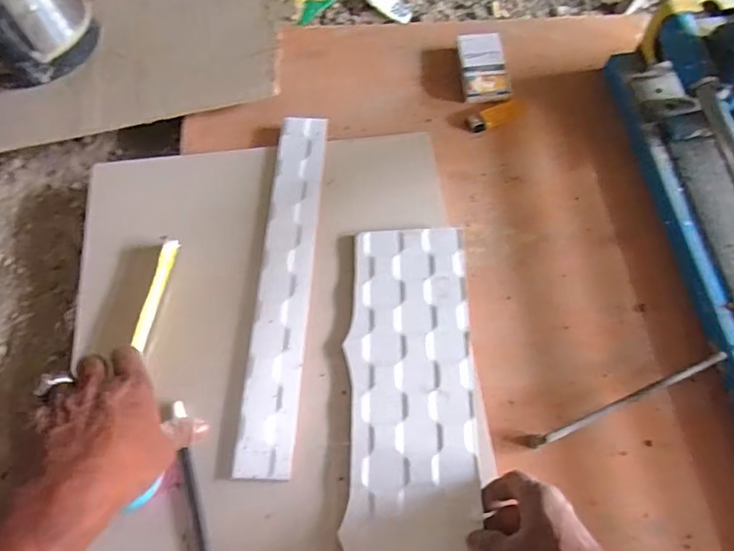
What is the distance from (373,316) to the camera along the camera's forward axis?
52.7cm

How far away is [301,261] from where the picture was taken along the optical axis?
55.1cm

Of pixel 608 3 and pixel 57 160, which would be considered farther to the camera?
pixel 608 3

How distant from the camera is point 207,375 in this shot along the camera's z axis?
51.8cm

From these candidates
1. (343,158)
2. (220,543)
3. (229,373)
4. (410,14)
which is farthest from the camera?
(410,14)

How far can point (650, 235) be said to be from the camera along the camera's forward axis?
56.3cm

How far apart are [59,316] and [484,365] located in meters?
0.449

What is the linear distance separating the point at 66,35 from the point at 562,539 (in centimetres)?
72.5

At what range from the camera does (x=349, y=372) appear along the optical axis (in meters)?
0.513

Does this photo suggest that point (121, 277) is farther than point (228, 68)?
No

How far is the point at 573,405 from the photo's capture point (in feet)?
1.664

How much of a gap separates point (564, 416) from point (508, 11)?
566 millimetres

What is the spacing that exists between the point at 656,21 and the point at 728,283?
0.306m

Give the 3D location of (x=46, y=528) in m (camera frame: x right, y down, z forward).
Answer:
(-0.166, 0.131, 0.281)

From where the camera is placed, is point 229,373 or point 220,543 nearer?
point 220,543

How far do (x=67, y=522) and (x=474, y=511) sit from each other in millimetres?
305

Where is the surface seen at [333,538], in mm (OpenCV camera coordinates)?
(-29, 226, 459)

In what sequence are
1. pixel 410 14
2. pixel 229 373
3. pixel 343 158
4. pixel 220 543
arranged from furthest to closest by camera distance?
pixel 410 14, pixel 343 158, pixel 229 373, pixel 220 543

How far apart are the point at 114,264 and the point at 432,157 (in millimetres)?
367

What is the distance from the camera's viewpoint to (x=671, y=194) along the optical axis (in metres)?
0.570

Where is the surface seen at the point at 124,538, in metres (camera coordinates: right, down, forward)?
(-0.203, 0.220, 0.454)

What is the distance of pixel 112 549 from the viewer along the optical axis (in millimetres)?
450

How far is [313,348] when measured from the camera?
1.710 feet
